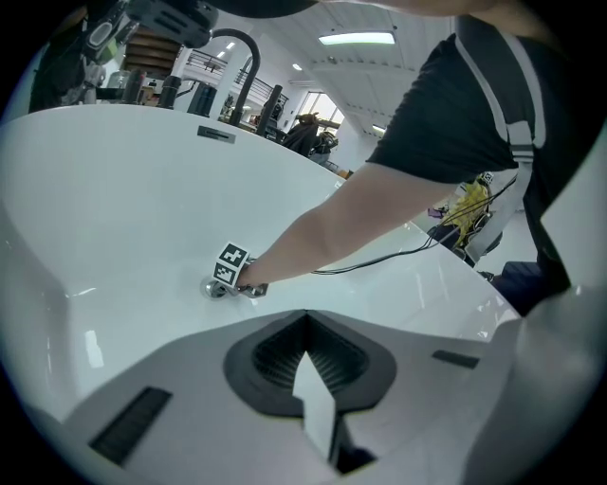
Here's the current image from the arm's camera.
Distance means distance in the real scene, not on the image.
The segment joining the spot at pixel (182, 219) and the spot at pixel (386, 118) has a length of 4.868 meters.
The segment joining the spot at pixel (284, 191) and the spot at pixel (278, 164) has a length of 0.114 meters.
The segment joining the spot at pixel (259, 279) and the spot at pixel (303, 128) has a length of 1.683 meters.
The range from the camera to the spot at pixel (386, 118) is 2.841 meters.
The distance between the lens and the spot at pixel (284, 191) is 0.571 meters.
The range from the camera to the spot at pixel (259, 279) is 0.371 meters.
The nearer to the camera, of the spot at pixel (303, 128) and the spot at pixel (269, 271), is the spot at pixel (269, 271).
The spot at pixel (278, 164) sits 0.493 meters from the camera.
